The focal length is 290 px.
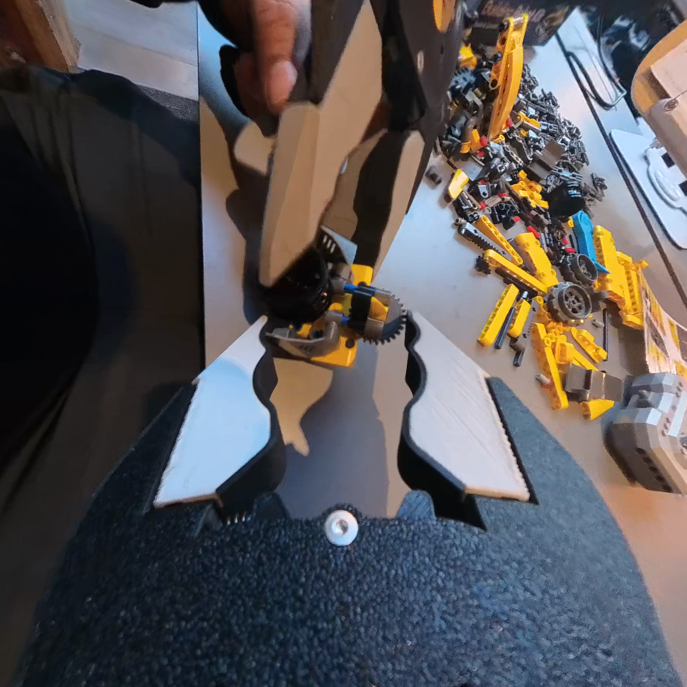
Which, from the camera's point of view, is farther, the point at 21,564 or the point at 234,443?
the point at 21,564

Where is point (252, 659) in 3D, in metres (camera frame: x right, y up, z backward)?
(-0.012, -0.042, -0.038)

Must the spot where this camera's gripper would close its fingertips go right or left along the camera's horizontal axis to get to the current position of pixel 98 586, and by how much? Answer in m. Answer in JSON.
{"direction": "left", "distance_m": 0.040}

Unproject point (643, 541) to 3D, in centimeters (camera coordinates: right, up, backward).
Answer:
(22.9, -15.1, -22.0)

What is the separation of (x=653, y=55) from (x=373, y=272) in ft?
1.776

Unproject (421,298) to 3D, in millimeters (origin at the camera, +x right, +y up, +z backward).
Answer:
(57, 33, -209)

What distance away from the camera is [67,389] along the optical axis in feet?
0.616

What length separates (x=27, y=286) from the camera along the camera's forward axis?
0.152 m

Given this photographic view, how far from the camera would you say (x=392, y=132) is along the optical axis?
5.90 inches

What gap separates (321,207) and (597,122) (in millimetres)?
635

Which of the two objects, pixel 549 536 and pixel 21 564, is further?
pixel 21 564

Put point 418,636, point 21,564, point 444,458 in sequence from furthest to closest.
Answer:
point 21,564 > point 444,458 > point 418,636

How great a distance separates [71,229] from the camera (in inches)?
7.63

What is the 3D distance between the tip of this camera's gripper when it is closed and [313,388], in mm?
43

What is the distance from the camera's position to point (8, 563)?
0.157 metres

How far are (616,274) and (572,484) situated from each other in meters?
0.347

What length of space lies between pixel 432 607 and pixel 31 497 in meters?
0.236

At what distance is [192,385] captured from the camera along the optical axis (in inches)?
3.49

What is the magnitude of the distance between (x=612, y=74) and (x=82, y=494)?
1.035 m

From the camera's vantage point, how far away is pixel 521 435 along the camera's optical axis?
7.4 cm

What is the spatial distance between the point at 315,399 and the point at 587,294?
9.95 inches

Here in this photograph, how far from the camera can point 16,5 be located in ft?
2.225

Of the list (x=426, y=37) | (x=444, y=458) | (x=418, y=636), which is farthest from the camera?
(x=426, y=37)

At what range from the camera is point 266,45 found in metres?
0.113

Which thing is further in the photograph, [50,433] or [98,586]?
[50,433]

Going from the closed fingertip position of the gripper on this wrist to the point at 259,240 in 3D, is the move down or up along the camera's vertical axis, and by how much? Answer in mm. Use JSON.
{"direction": "up", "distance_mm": 48}

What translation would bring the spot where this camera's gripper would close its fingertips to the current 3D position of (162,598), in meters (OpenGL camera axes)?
(-0.027, -0.052, 0.110)
